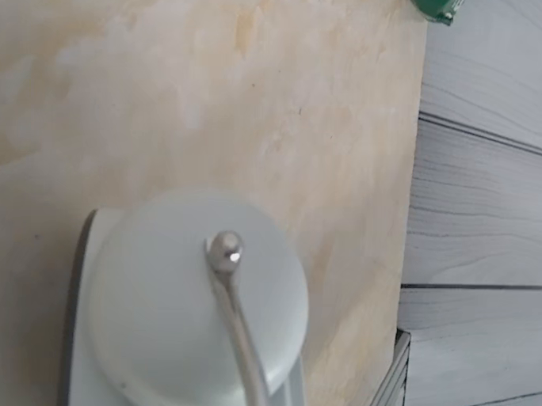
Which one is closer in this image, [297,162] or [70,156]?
[70,156]

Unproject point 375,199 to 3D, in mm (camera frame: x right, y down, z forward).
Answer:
(101, -5, 527)

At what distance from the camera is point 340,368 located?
54.3 centimetres

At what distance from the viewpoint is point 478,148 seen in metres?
0.626

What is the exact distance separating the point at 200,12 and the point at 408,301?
1.909 feet

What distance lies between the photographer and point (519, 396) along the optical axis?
0.745 meters

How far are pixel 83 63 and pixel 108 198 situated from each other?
0.165 feet

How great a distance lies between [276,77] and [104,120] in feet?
0.424

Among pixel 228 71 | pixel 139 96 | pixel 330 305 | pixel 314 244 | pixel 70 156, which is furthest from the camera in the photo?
pixel 330 305

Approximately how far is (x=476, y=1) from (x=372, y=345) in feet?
1.235

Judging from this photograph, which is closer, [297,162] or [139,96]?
[139,96]

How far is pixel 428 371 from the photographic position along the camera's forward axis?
76.6 centimetres

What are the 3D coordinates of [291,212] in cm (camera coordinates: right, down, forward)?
(1.3, 0.4, 35.2)

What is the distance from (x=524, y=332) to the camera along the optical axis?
2.331 ft

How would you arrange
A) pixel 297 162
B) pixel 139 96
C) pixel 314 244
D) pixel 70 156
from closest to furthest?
pixel 70 156
pixel 139 96
pixel 297 162
pixel 314 244

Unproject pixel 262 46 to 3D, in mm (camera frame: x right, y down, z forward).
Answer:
(-5, -79, 276)

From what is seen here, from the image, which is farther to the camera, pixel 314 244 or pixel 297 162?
pixel 314 244

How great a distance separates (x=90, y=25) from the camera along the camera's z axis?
0.173 metres

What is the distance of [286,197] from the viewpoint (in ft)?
1.120

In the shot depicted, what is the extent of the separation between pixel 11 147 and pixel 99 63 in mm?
42

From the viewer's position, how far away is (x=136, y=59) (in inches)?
7.71

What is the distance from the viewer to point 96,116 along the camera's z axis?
0.606 ft

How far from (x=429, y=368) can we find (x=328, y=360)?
0.321 metres
